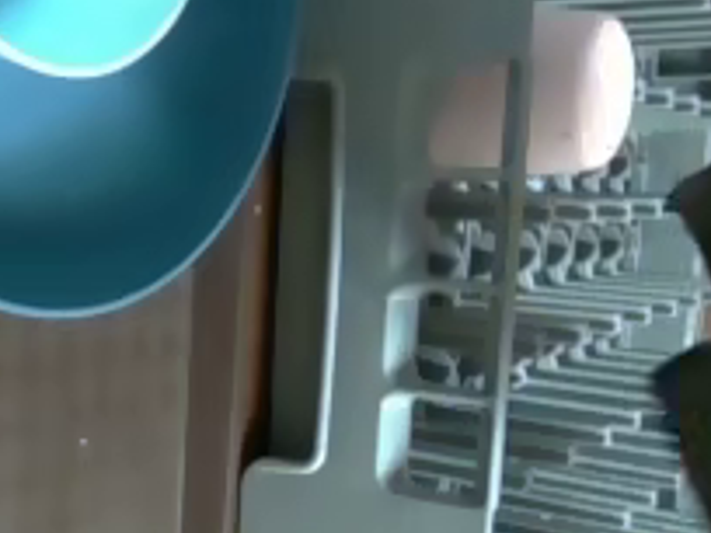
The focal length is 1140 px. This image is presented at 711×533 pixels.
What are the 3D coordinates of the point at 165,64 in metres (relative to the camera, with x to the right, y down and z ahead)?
(-0.059, -0.062, 0.352)

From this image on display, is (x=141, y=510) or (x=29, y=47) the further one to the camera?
(x=141, y=510)

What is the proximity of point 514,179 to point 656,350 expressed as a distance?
48.5 cm

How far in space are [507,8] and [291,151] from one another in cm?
9.3

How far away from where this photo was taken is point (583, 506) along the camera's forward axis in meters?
0.613

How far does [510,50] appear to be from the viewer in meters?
0.400

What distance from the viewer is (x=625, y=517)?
62.8 cm

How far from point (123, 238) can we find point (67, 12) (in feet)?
0.208

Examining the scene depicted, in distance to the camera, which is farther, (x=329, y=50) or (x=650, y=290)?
(x=650, y=290)

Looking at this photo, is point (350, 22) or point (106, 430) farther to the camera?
point (350, 22)

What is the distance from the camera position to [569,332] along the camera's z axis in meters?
0.720

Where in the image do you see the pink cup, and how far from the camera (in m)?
(587, 81), 0.439 m

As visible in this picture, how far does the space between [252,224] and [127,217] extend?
0.115 metres

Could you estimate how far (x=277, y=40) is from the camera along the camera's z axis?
14.04 inches

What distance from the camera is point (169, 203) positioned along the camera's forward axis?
33.2 centimetres

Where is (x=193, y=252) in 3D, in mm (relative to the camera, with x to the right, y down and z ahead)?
(-47, -4, 322)

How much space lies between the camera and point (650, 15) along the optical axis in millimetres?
733

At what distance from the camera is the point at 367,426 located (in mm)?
427
